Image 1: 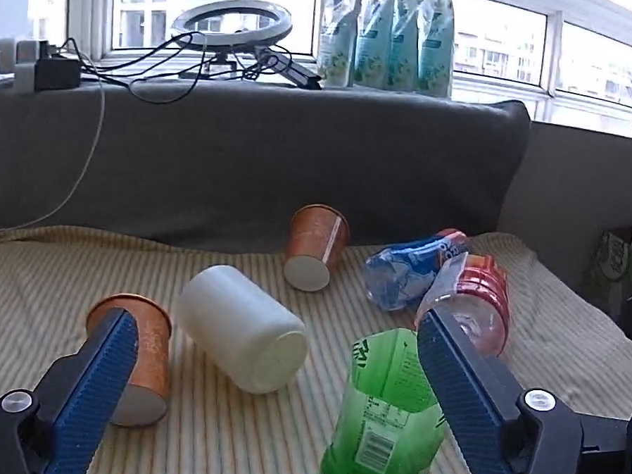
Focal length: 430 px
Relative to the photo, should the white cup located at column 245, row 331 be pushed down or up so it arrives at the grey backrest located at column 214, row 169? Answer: up
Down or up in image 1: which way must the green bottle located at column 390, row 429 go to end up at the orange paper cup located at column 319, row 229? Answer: up
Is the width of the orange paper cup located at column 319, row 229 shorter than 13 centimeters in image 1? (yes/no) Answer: yes
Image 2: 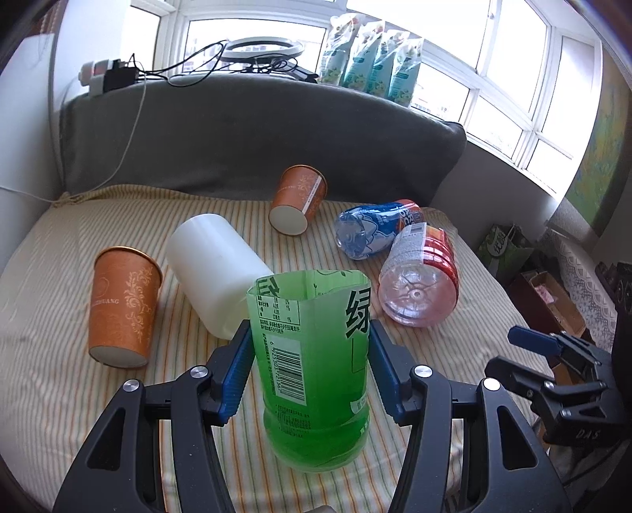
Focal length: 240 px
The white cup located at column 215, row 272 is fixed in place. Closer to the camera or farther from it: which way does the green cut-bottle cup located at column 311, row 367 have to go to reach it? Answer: farther
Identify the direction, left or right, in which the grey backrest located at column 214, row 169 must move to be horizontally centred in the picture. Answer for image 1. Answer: right
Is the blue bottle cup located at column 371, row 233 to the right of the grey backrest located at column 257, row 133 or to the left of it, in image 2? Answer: right
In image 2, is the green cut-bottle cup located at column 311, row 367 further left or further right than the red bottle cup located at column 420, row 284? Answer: left
